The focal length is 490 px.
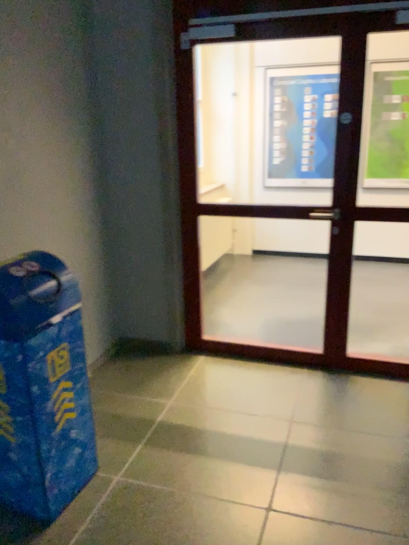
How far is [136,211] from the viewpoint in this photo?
342cm

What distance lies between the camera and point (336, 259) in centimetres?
310

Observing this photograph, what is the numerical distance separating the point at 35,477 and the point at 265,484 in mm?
1014

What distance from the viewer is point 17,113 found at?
2.45 meters

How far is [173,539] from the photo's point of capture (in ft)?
6.54

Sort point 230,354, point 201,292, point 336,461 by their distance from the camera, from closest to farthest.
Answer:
point 336,461 → point 230,354 → point 201,292

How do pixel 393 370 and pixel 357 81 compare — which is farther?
pixel 393 370

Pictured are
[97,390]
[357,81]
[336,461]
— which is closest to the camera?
[336,461]

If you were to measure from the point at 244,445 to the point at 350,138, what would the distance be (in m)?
1.82

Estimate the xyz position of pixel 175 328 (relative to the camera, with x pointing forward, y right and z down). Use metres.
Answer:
(3.57, -0.21, 0.41)

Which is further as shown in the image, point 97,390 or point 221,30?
point 97,390

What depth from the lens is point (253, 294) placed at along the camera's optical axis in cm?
485

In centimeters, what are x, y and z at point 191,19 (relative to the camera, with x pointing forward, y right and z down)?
(295, -8, -152)

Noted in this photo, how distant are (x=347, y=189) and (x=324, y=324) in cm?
88

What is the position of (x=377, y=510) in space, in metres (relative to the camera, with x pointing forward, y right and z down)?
(2.12, 0.74, 1.02)

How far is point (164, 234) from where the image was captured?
3396mm

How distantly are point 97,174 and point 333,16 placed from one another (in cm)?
169

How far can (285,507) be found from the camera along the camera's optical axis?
7.03 ft

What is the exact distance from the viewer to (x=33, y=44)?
2.53 m

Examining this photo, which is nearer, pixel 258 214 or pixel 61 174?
pixel 61 174

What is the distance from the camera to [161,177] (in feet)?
10.8

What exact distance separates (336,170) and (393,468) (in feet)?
5.49

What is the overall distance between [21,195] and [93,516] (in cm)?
157
